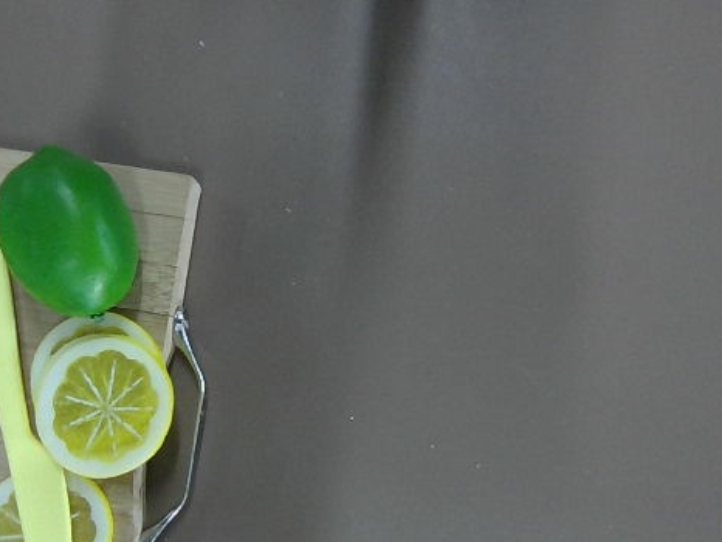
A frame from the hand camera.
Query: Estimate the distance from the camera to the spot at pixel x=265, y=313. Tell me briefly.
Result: It's about 29.6 cm away.
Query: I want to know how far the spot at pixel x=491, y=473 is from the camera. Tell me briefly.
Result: Estimated at 29.2 cm.
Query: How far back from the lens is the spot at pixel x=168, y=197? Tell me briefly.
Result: 28.2 cm.
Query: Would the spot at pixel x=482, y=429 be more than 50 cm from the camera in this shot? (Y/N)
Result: N
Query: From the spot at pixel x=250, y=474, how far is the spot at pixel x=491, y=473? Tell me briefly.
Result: It comes to 10.0 cm.
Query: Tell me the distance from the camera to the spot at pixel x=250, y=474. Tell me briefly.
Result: Depth: 29.1 cm.
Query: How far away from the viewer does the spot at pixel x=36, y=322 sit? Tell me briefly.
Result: It's 27.6 cm away.
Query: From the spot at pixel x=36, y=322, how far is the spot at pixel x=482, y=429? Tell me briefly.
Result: 18.3 cm or so.
